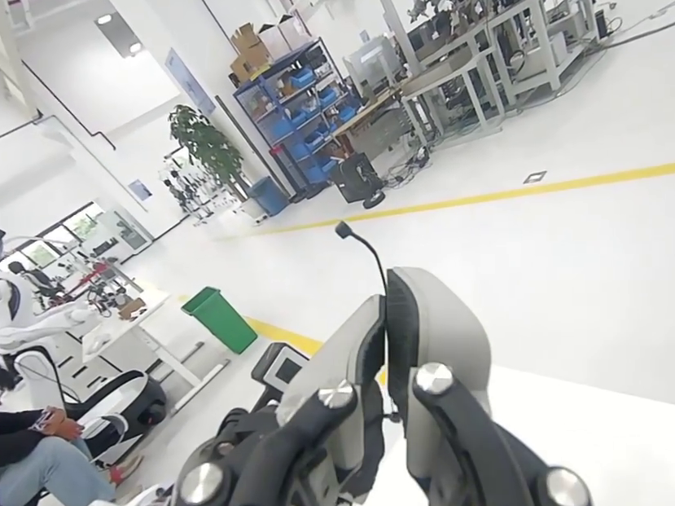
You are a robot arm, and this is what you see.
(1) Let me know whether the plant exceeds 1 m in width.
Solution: No
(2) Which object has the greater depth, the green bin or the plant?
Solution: The plant
